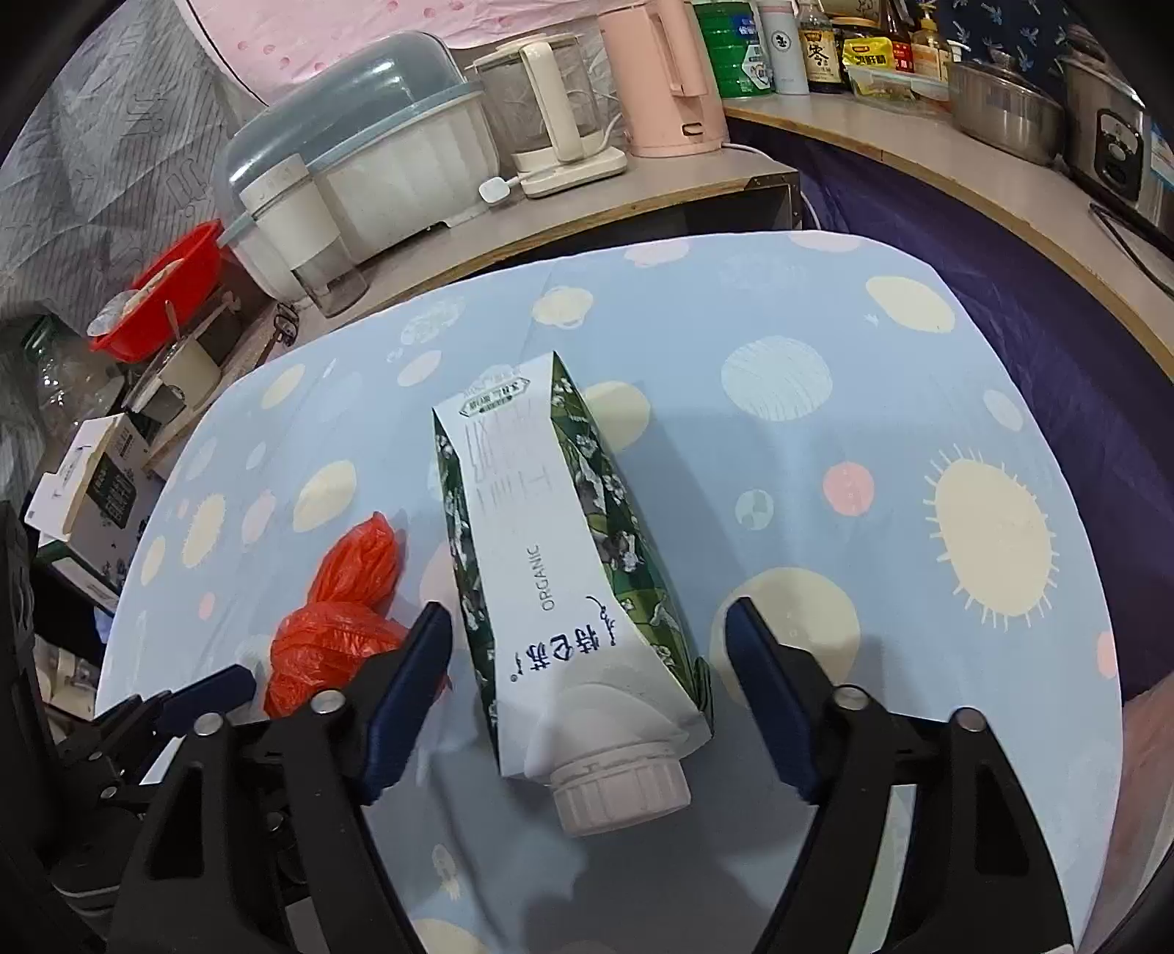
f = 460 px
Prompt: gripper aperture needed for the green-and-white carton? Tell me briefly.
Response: That'd be about 47 mm.

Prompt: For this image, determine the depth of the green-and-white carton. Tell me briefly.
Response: Its depth is about 102 mm.

